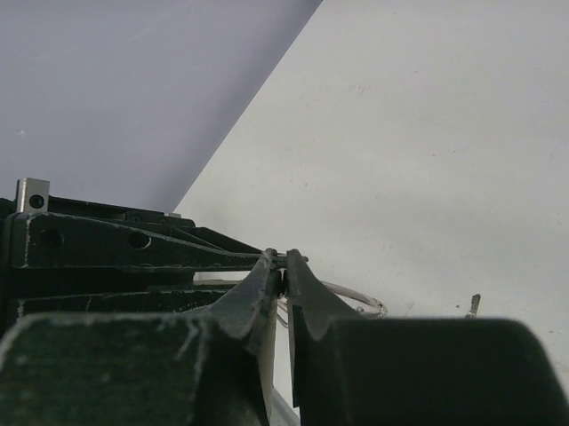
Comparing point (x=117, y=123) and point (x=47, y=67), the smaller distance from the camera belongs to point (x=47, y=67).
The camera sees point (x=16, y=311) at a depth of 0.125 meters.
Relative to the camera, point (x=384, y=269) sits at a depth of 0.460 meters.
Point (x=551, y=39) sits 0.458 meters from the camera.
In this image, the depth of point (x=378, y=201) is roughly 0.507 meters.
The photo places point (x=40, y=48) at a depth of 0.573 meters.
